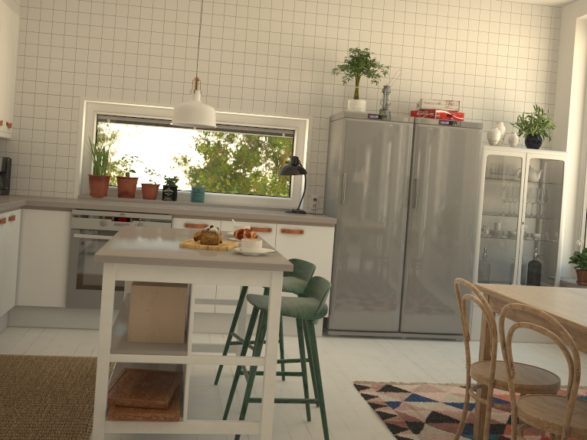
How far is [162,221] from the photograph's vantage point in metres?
4.97

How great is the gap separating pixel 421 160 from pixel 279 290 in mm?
2819

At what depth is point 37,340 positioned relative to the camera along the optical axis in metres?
4.61

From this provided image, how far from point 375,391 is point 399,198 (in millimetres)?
1779

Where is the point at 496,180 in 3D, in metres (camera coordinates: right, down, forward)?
(1.64, -0.32, 5.51)

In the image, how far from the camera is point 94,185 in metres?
5.41

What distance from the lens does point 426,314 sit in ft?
17.8

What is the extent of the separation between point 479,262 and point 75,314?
125 inches

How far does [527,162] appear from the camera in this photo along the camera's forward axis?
554 cm

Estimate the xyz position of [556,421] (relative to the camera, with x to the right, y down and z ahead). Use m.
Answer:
(0.94, 0.72, 2.47)

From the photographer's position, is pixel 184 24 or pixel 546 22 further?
pixel 546 22

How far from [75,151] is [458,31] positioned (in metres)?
3.39

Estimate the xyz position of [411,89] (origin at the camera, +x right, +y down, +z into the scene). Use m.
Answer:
(1.02, -1.12, 5.81)

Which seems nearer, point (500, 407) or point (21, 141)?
point (500, 407)

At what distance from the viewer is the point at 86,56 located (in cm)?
535

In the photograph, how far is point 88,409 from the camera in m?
3.37

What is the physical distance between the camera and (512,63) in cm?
594

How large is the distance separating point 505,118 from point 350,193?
1738mm

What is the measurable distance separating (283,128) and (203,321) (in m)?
1.78

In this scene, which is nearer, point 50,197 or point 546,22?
point 50,197

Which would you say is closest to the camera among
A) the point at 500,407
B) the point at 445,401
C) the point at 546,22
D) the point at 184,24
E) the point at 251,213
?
the point at 500,407

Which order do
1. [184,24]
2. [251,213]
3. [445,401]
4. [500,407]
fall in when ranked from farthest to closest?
[184,24]
[251,213]
[445,401]
[500,407]

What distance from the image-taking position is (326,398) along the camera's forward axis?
3.86 metres
